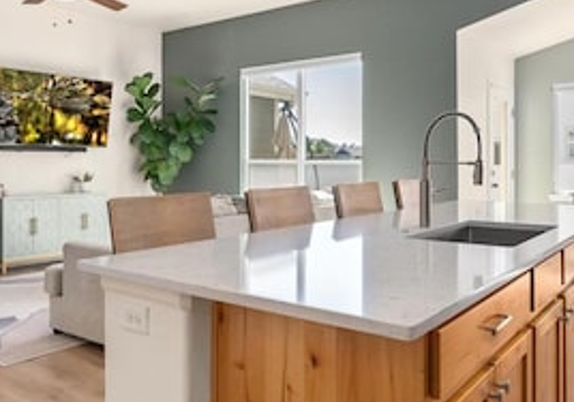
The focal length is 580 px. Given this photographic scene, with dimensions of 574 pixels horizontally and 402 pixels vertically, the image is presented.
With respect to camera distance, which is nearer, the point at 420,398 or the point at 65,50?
the point at 420,398

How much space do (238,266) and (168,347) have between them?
0.87ft

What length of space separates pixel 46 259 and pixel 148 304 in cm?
543

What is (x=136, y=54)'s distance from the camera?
24.2ft

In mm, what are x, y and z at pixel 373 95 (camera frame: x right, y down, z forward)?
(874, -1055, 5693)

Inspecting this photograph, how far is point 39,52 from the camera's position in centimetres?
647

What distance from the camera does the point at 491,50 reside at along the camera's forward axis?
5.76 m

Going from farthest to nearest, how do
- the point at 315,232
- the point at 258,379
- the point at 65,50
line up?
the point at 65,50, the point at 315,232, the point at 258,379

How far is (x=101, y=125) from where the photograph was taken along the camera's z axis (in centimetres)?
685

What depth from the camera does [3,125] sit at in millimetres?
6009

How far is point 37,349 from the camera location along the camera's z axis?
3498 millimetres

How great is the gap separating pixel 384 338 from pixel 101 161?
6.50 m

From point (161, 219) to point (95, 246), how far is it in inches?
61.2

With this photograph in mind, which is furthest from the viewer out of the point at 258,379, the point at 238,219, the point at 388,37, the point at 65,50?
the point at 65,50

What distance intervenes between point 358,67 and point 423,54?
830 mm

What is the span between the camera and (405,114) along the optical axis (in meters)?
5.47

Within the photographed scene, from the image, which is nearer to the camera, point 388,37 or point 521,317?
point 521,317

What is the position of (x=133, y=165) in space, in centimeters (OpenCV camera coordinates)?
(-191, -45, 748)

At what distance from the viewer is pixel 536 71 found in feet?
20.7

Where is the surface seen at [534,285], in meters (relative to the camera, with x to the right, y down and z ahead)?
(0.74, 0.25, 1.71)

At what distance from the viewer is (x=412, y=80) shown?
213 inches

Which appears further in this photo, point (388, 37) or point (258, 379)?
point (388, 37)

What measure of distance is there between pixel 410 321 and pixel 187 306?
579 mm
